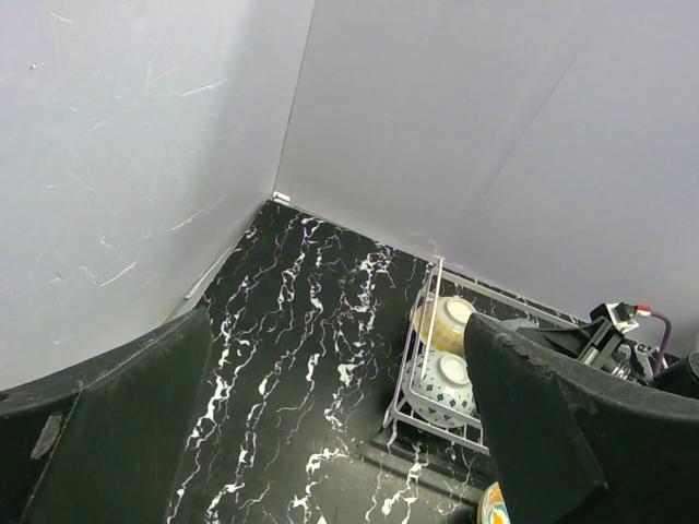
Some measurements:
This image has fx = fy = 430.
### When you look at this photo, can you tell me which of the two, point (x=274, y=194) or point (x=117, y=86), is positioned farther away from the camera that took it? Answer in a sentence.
It would be point (x=274, y=194).

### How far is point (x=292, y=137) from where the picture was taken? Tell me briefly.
Around 85.4 centimetres.

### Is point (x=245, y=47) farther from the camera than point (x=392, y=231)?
No

